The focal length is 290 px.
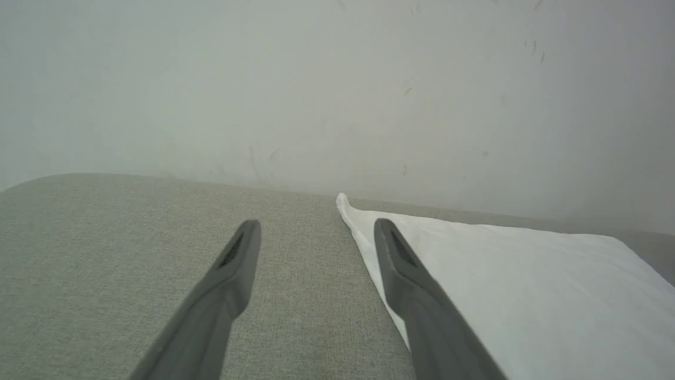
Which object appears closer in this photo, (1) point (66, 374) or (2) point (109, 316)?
(1) point (66, 374)

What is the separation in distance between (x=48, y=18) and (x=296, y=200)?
465 millimetres

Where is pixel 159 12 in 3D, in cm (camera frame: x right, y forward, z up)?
(-25.0, 38.8, 25.0)

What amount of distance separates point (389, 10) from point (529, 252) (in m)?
0.339

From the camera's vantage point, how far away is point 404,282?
0.078 m

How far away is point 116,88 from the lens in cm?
44.8

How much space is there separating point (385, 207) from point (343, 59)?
225mm

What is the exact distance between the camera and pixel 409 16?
1.278ft

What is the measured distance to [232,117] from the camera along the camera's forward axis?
0.471m

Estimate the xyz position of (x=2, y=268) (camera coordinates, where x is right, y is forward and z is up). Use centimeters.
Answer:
(-26.7, 21.0, -6.3)

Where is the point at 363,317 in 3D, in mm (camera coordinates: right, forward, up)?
(18, 208, -90)

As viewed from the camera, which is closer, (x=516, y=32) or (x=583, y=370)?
(x=583, y=370)

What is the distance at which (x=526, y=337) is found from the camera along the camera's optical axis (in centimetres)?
20.3

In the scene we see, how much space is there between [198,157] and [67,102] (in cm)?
23.3

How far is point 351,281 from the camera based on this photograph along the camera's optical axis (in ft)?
0.780

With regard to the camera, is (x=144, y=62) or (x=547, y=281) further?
(x=144, y=62)

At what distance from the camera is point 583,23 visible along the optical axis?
390 mm

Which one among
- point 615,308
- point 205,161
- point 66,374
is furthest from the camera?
point 205,161

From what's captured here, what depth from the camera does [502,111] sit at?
0.460m

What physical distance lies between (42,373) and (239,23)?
418 mm

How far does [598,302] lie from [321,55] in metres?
0.414

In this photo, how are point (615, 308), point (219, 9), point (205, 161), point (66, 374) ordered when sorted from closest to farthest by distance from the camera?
point (66, 374), point (615, 308), point (219, 9), point (205, 161)

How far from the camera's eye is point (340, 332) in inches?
7.67
